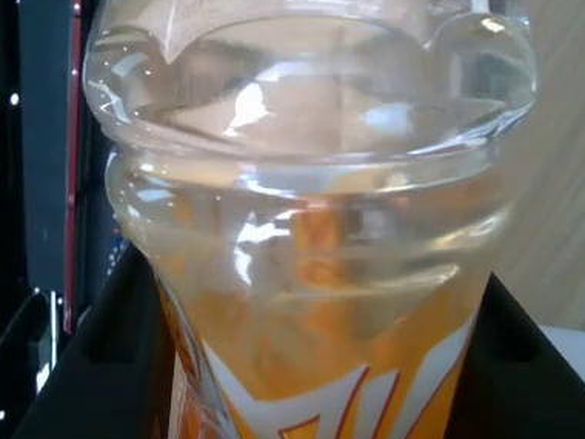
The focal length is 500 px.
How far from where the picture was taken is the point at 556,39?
279 mm

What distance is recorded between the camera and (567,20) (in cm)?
27.2

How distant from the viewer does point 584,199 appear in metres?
0.23

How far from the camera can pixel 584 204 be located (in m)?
0.23
